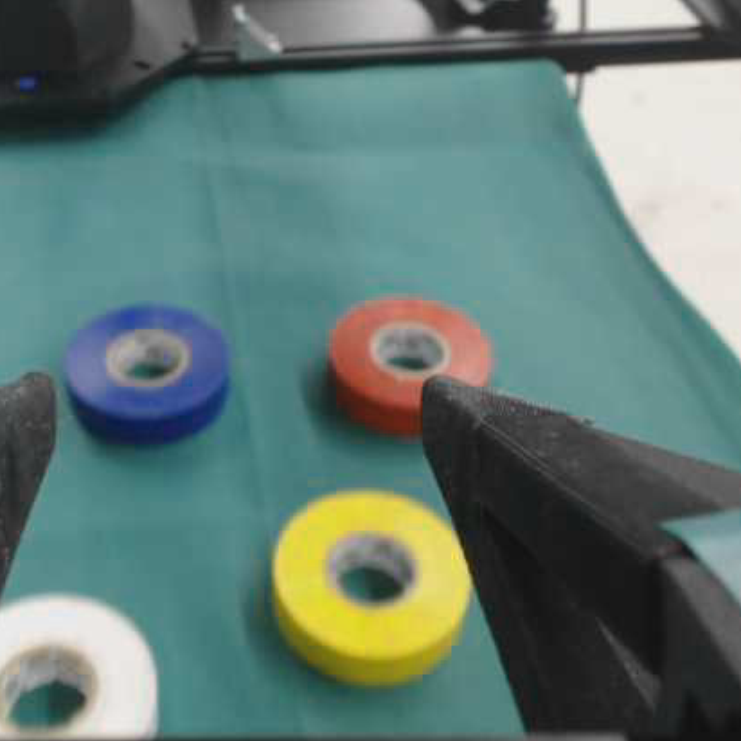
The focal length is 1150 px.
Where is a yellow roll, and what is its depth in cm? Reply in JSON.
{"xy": [304, 601], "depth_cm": 41.8}
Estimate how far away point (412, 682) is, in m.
0.416
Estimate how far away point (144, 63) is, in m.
0.710
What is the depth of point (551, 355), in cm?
55.0
